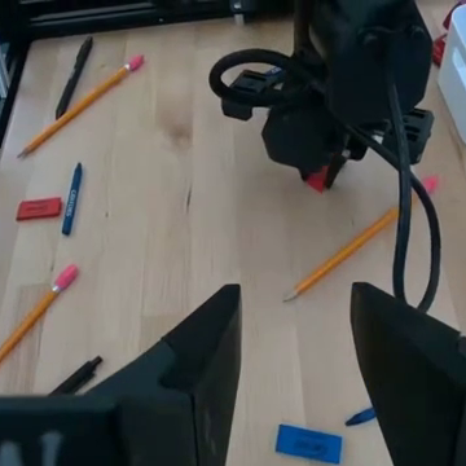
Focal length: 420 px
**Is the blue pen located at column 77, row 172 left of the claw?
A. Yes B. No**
A

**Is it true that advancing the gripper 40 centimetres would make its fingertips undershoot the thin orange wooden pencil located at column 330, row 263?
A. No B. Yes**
A

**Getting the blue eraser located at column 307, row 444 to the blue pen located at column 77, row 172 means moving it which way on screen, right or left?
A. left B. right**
A

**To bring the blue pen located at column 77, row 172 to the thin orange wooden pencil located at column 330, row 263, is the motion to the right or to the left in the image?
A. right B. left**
A

